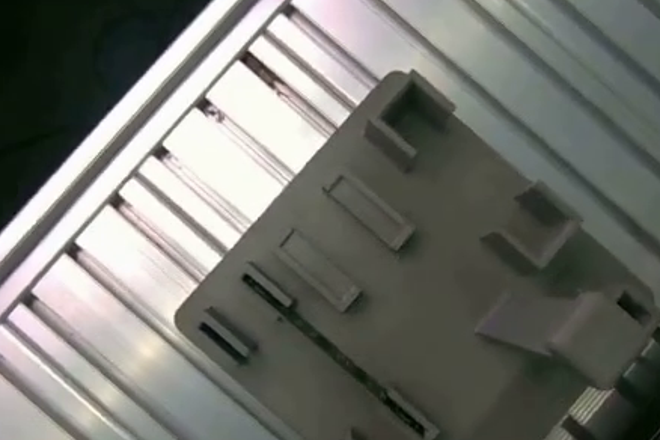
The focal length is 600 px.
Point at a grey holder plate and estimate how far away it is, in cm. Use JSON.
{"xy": [460, 262], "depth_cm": 35.9}
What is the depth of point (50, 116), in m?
1.147
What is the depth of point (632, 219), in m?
0.372
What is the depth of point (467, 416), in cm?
35.7
